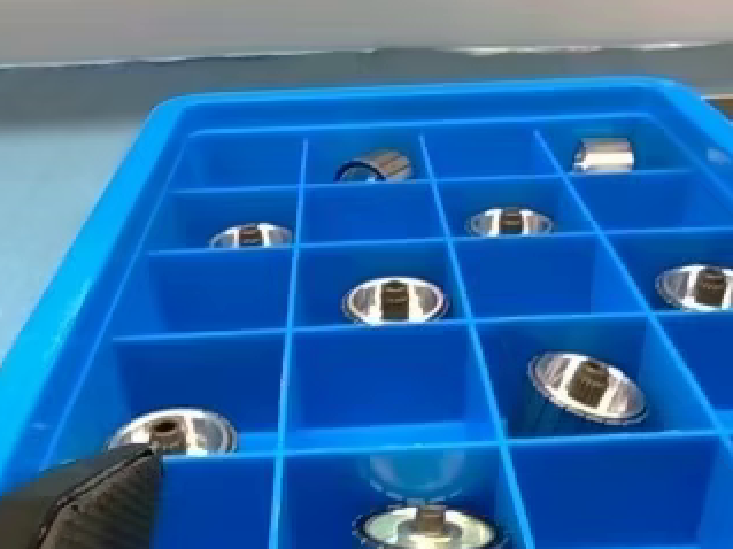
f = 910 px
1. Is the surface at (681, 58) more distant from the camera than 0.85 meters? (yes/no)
no
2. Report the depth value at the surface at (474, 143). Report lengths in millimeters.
389 millimeters, roughly.
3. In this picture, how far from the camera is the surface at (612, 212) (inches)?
Estimated at 13.7 inches.
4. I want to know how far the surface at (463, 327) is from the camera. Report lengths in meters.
Roughly 0.246 meters.
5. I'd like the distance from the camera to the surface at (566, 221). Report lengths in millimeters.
Somewhere near 331 millimeters.
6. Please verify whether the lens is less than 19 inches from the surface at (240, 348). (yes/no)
yes
